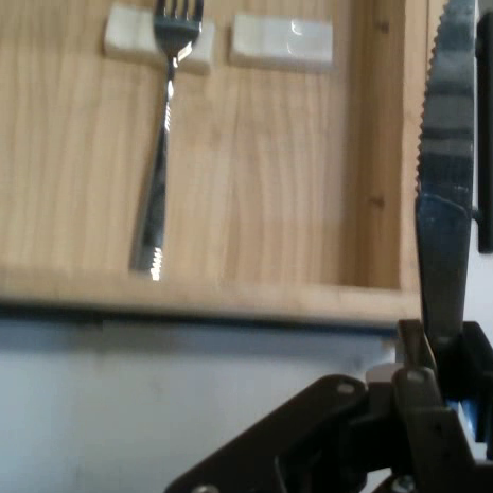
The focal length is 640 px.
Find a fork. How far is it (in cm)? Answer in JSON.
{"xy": [177, 24], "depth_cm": 47.5}
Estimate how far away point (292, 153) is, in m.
0.49
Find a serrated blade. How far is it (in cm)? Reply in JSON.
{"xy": [447, 127], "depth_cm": 17.3}
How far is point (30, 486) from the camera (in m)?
0.41
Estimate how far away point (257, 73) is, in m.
0.50
